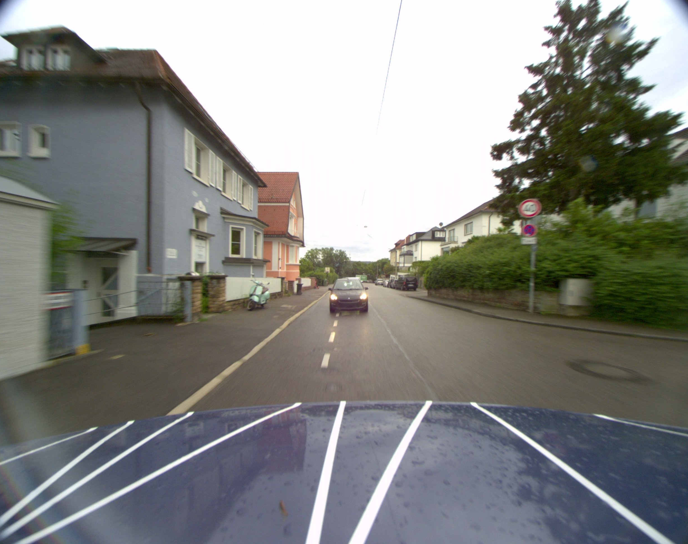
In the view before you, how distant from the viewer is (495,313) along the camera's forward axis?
961 cm

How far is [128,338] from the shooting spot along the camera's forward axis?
19.5ft

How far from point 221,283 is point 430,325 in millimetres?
7199

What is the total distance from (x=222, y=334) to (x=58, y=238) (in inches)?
144

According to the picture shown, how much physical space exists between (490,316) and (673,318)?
3926 mm

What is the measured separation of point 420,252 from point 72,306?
206 feet

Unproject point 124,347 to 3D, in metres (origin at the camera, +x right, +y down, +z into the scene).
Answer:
(-4.62, 1.58, 5.32)

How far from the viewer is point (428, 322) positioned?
28.4 feet

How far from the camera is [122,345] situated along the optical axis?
5.44 metres

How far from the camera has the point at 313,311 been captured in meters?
12.3

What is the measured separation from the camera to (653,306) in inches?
238

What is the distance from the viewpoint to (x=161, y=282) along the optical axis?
8.55m

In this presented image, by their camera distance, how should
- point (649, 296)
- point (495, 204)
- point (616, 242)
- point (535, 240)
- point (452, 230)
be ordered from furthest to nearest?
point (452, 230) > point (495, 204) > point (535, 240) > point (616, 242) > point (649, 296)

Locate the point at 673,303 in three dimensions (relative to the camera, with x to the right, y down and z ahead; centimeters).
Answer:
(747, 72, 576)

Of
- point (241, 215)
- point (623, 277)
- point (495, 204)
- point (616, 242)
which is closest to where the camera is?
point (623, 277)

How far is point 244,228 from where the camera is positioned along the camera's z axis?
13567mm

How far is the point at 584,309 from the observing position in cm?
775

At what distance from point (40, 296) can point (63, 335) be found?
0.70m

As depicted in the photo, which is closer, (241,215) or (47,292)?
(47,292)

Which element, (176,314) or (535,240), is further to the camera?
(535,240)

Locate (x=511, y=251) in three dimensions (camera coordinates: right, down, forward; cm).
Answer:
(691, -85, 1046)

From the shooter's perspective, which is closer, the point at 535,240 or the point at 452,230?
the point at 535,240

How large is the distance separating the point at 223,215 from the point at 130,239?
14.7 feet
